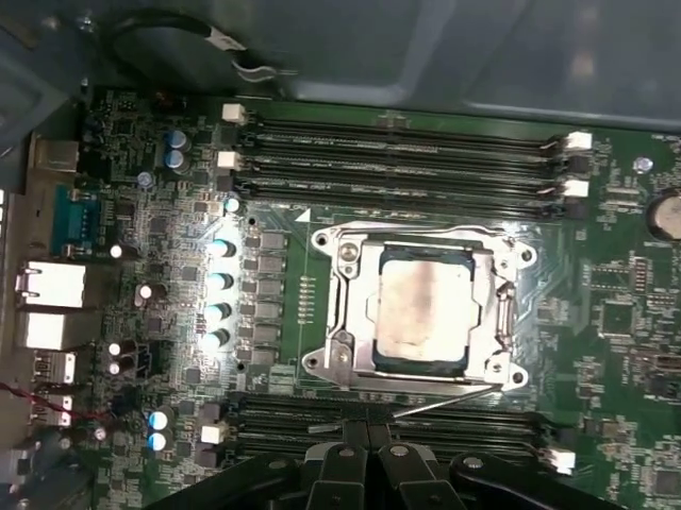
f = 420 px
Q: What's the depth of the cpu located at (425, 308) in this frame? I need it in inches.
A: 7.3 in
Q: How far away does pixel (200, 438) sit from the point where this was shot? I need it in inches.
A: 7.5 in
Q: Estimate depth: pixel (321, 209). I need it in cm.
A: 19.4 cm
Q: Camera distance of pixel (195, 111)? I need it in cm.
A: 19.4 cm
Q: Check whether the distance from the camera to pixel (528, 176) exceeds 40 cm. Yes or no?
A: no
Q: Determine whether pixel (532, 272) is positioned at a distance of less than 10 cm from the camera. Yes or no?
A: no
